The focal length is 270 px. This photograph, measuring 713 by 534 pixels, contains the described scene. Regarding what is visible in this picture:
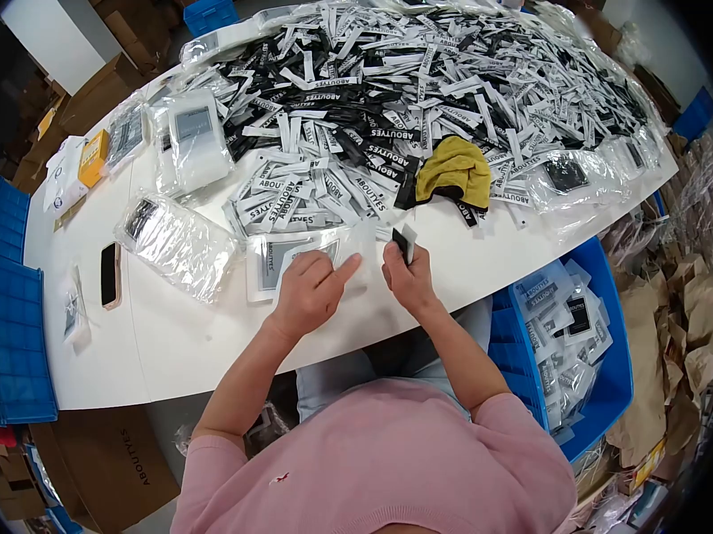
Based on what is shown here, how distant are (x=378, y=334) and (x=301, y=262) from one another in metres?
0.197

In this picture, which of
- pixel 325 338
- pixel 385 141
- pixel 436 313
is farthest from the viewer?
pixel 385 141

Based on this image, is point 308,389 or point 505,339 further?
point 505,339

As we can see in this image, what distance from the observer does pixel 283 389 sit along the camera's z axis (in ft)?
2.189

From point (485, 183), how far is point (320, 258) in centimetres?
35.5

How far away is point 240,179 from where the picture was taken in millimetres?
527

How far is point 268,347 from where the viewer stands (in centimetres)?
31.5

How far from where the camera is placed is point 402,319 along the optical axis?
0.446 meters

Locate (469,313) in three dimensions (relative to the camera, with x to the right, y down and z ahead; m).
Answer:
(0.260, 0.106, 0.581)

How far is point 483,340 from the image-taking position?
59.2 cm

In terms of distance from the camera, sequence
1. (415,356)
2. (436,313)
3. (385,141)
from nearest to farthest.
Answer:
(436,313), (385,141), (415,356)

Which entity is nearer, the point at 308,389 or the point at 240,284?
the point at 240,284

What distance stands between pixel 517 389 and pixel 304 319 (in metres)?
0.668

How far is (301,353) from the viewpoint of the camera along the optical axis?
460 millimetres

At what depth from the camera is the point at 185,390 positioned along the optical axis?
1.418 ft

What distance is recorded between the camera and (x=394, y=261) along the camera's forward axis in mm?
321

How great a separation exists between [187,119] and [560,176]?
85.2 cm

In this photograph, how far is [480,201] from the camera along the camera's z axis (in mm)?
459

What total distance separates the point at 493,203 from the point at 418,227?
17.4 centimetres

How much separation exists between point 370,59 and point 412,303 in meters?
0.629

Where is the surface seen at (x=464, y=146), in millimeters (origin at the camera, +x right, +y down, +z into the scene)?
(226, -245, 490)

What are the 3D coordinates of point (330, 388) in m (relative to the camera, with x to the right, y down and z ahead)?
(-0.048, 0.242, 0.507)

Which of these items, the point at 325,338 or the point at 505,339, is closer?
the point at 325,338
